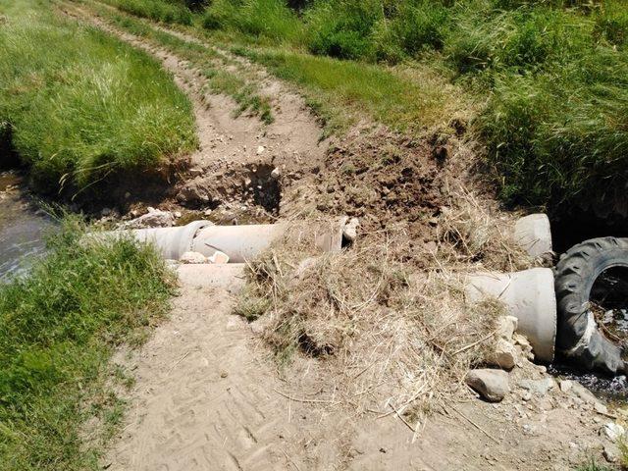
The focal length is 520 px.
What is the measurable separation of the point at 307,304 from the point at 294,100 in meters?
4.73

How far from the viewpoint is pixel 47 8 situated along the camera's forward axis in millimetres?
17734

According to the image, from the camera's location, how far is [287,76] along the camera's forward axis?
9.30 m

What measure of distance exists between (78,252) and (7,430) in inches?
86.2

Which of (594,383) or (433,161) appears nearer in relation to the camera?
(594,383)

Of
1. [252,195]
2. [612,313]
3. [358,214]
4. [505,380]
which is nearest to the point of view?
[505,380]

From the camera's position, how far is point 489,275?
5109 mm

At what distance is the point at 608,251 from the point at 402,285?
6.34 feet

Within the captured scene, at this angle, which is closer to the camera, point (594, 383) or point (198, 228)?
point (594, 383)

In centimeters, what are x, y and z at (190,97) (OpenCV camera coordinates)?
(-244, -273, 1033)

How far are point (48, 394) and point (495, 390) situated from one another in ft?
12.8

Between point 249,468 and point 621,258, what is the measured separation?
150 inches

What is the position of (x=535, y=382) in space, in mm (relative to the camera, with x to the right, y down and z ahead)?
(1882, 1248, 4438)

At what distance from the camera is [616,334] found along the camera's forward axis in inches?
198

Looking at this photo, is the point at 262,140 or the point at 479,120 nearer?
the point at 479,120

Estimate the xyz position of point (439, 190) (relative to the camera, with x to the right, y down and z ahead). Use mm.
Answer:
(1500, -535, 6254)

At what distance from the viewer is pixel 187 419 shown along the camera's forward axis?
172 inches

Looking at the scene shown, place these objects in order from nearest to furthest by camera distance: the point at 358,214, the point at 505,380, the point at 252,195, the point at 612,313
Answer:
1. the point at 505,380
2. the point at 612,313
3. the point at 358,214
4. the point at 252,195

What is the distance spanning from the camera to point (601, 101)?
552 centimetres

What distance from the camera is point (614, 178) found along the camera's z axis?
542cm

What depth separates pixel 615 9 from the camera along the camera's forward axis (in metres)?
6.95

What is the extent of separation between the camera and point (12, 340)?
17.0 ft

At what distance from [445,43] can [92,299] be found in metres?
6.27
